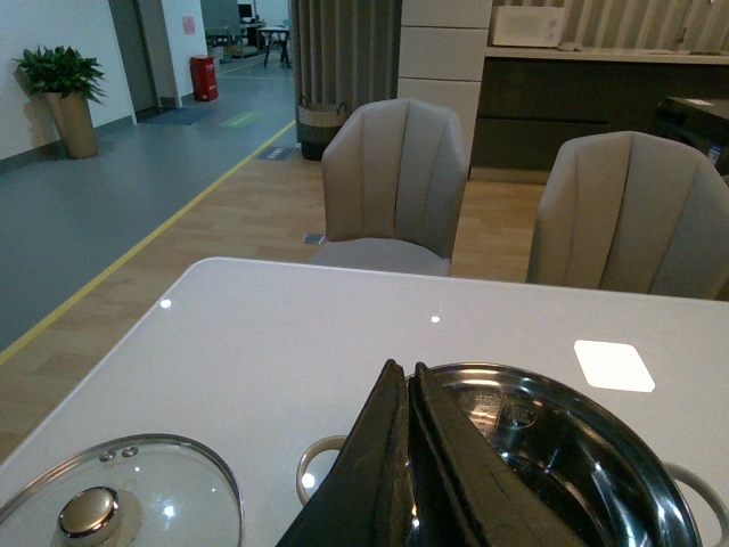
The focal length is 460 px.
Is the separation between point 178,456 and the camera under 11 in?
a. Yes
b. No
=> b. No
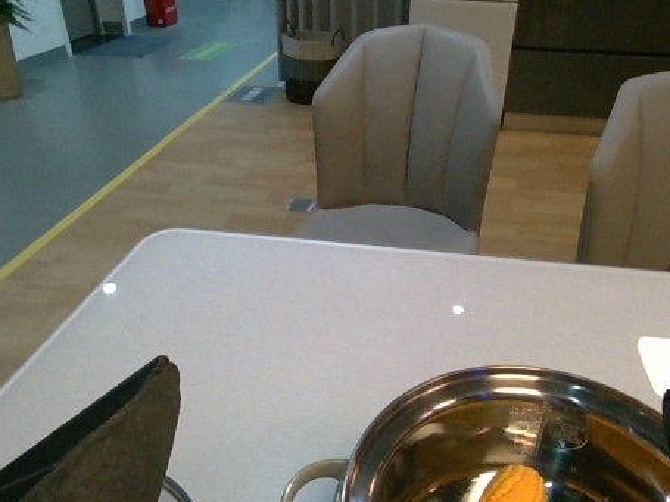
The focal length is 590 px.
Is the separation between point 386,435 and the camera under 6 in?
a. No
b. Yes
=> a. No
